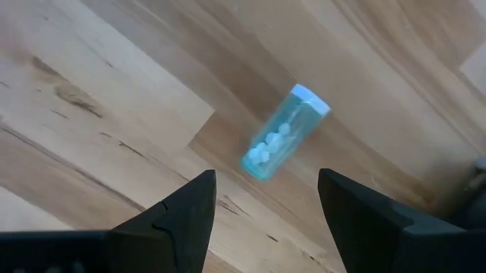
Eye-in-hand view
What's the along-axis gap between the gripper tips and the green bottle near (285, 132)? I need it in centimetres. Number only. 6.0
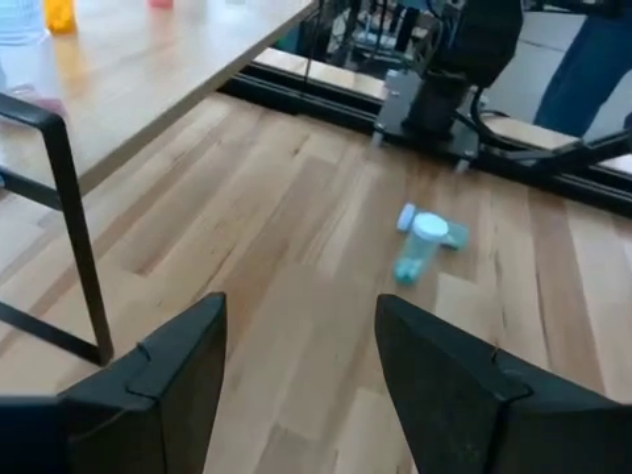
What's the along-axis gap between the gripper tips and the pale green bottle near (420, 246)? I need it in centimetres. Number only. 22.5
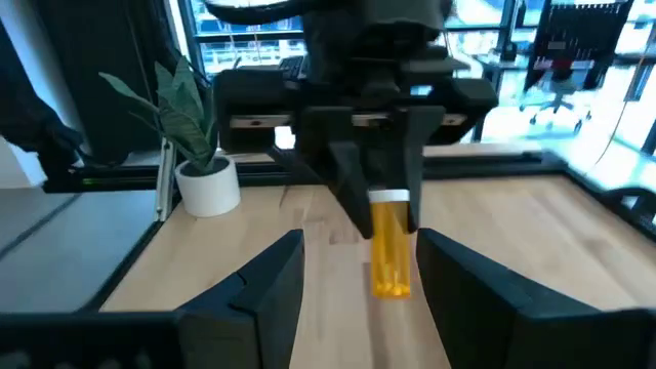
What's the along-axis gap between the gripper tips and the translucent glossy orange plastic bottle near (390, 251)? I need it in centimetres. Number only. 6.8
